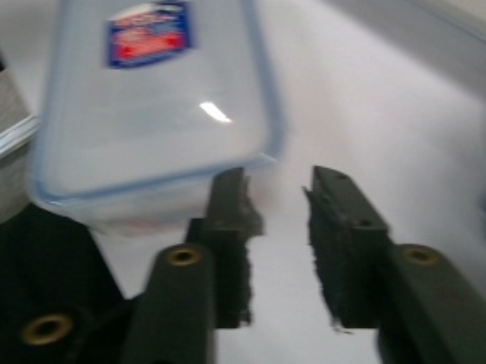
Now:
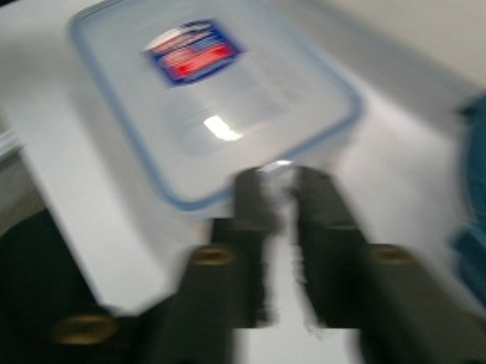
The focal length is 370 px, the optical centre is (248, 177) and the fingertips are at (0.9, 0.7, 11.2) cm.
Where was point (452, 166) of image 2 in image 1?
out of view
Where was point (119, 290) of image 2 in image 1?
[128, 271]
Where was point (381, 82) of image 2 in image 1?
[396, 35]
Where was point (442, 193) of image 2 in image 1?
[474, 153]
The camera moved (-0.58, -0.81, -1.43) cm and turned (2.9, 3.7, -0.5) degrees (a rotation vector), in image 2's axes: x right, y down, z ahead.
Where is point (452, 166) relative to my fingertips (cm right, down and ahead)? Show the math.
Same point in image 1: out of view, so can't triangulate
Depth by eye: about 25.1 cm
Right of the camera: about 14.0 cm
Down from the camera: about -0.7 cm
Offset = (right, down, depth) - fingertips = (14.0, -0.7, 25.1) - (0.9, 0.7, 11.2) = (13.1, -1.4, 13.9) cm
Between the fingers? no
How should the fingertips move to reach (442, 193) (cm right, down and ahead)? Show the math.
Same point in image 1: (474, 153)
Lens distortion: small, but the point shifts too little to triangulate reliably
Depth by eye: about 24.2 cm
Right of the camera = (x - centre x) * depth / focal length = (442 - 248) * 24.2 / 370 = 12.7 cm
Down from the camera = (y - centre y) * depth / focal length = (193 - 177) * 24.2 / 370 = 1.0 cm
Offset = (right, down, depth) - fingertips = (12.7, 1.0, 24.2) - (0.9, 0.7, 11.2) = (11.8, 0.3, 13.0) cm
Between the fingers? no
